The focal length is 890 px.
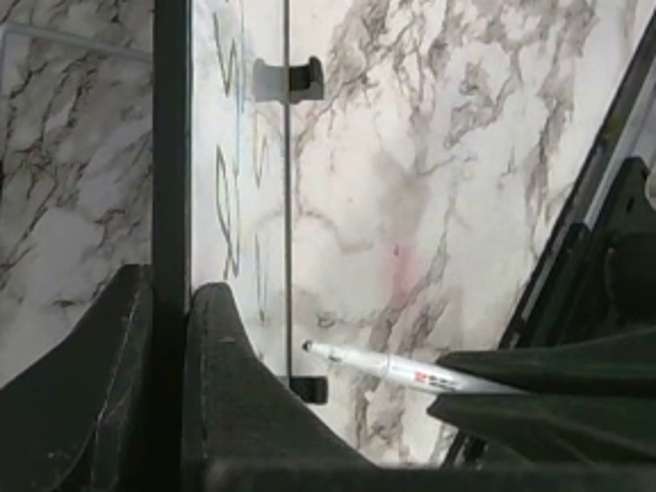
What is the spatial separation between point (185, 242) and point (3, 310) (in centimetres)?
23.5

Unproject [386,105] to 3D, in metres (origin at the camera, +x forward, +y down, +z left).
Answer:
(0.516, -0.080, -0.032)

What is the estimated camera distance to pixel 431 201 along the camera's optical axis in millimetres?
540

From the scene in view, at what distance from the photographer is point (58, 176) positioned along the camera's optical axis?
0.359 meters

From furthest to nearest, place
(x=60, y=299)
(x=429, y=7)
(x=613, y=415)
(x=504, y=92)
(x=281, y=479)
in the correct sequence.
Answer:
(x=504, y=92) → (x=429, y=7) → (x=60, y=299) → (x=613, y=415) → (x=281, y=479)

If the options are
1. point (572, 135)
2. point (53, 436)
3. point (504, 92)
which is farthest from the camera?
point (572, 135)

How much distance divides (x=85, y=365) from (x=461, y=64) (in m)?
0.499

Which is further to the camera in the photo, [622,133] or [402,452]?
[622,133]

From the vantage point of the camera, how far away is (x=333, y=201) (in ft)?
1.574

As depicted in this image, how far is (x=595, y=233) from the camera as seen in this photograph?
0.664 metres

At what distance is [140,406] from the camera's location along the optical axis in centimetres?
9.0

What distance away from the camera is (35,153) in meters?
0.352

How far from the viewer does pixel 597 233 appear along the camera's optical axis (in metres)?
0.665

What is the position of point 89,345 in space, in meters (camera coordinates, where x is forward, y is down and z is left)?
(0.107, 0.012, 0.029)

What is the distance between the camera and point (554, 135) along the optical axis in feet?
2.111

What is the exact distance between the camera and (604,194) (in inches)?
26.97

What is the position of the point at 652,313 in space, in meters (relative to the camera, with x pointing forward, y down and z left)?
(0.639, 0.044, -0.216)

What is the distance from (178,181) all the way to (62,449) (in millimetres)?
61

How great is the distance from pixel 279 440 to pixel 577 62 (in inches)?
25.14

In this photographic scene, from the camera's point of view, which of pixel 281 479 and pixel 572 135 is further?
pixel 572 135

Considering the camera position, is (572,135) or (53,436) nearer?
(53,436)

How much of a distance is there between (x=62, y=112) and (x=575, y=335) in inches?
15.72

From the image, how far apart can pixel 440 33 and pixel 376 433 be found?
0.804ft
